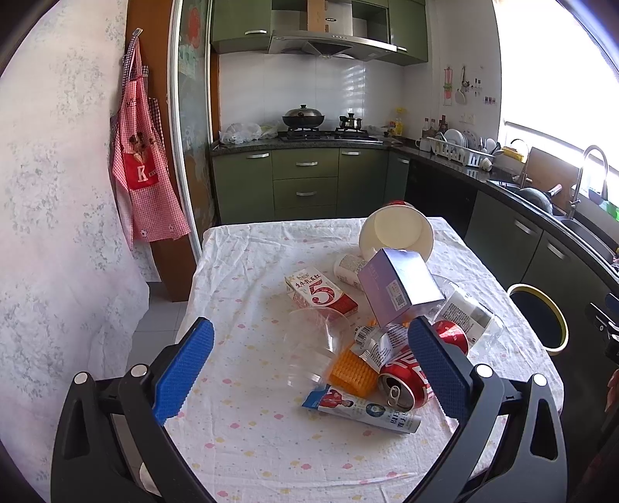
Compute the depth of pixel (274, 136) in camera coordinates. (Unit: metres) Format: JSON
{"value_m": 1.741}
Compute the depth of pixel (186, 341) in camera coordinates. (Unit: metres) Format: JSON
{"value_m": 0.085}
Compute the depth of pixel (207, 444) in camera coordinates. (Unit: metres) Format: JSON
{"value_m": 0.179}
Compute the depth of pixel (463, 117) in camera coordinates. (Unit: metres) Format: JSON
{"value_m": 1.305}
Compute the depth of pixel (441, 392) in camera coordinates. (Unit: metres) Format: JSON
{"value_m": 0.070}
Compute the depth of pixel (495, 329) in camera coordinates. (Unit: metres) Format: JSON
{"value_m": 0.240}
